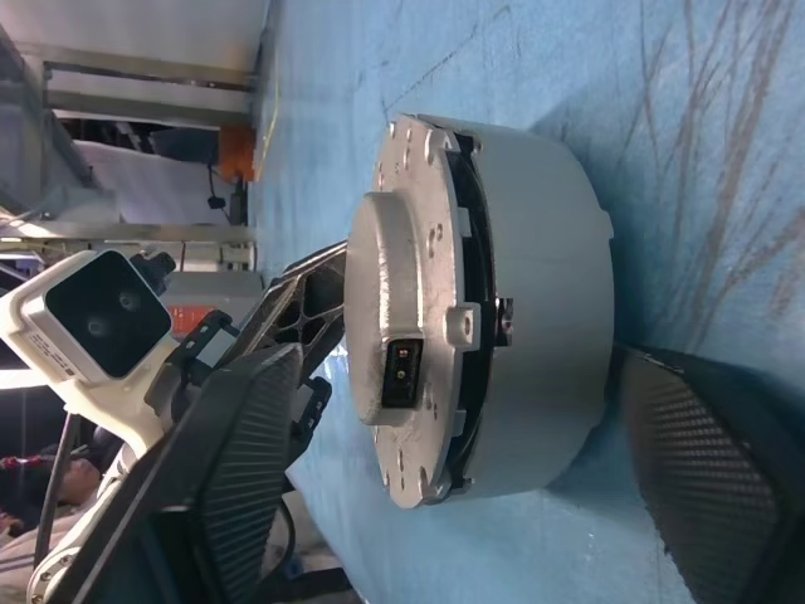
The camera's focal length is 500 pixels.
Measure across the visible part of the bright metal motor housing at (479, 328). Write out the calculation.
Physical span ≈ 7.6 cm
Edges: (479, 125), (479, 495)
Span in pixels = 495 − 125 = 370 px
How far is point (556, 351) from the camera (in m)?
0.088
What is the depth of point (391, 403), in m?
0.103
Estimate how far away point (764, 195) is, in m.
0.078
